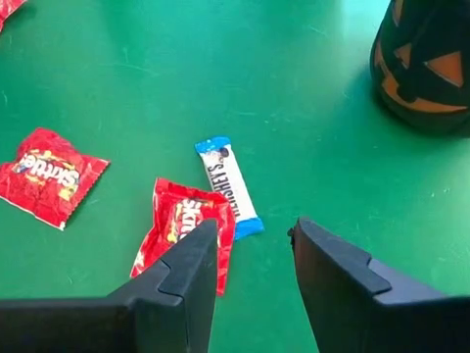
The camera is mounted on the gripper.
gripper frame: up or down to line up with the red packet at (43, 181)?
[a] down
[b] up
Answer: a
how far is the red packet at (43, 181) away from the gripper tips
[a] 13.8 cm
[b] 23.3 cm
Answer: b
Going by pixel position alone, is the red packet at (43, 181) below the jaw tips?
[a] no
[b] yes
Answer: a
